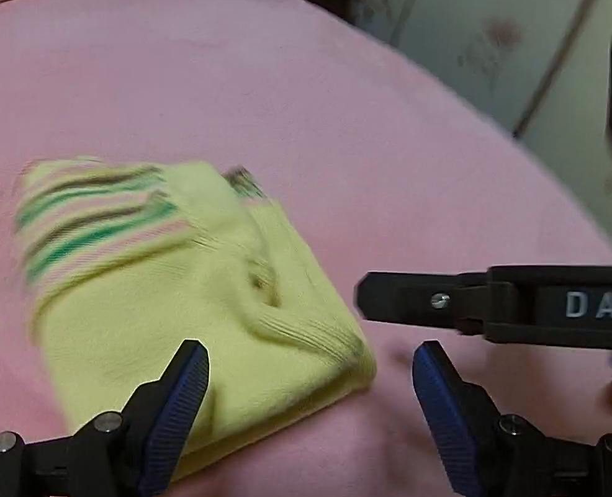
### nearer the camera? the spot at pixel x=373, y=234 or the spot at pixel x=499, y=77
the spot at pixel x=373, y=234

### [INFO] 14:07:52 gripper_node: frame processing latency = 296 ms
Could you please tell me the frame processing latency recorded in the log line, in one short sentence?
The recorded frame processing latency is 296 ms.

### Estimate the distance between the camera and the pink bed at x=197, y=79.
approx. 46.6 cm

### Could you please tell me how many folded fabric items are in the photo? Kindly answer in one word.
One

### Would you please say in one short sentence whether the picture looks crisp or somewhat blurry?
The picture looks somewhat blurry.

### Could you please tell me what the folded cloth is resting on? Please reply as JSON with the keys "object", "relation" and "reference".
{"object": "folded cloth", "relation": "on", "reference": "pink surface"}

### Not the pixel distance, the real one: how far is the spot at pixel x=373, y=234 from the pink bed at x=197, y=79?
approx. 32.1 cm

